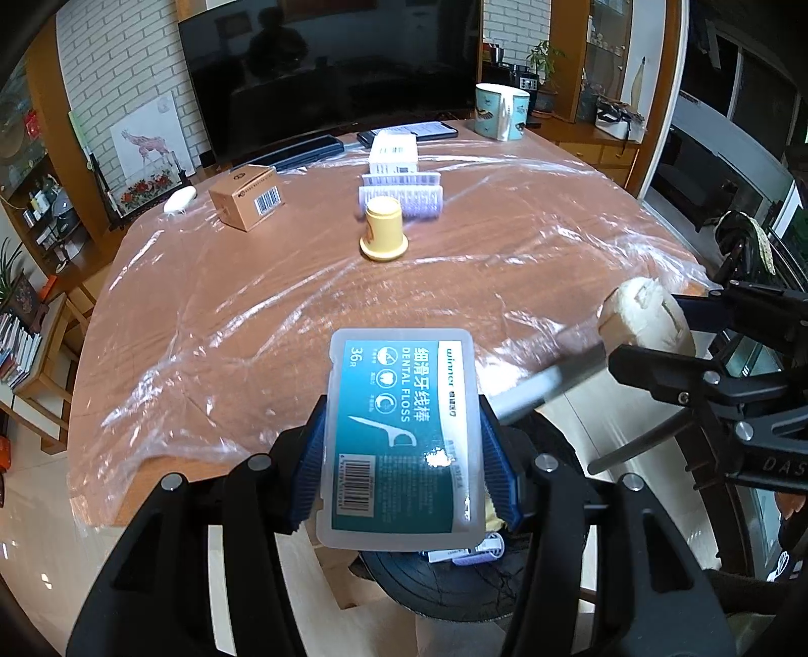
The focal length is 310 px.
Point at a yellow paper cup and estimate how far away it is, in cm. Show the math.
Pixel: (383, 242)
Edges: (374, 197), (387, 260)
Size in the image = sqrt((387 - 374)^2 + (260 - 197)^2) = 64 px
Physical size ≈ 4.8 cm
Depth = focal length * physical size / size in the image = 310 * 4.8 / 64 = 23.2 cm
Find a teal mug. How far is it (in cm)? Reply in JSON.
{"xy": [500, 117], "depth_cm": 35.9}
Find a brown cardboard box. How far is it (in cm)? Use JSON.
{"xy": [245, 197], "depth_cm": 25.2}
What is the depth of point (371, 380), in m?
0.105
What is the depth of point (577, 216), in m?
0.273
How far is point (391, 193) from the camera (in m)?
0.241
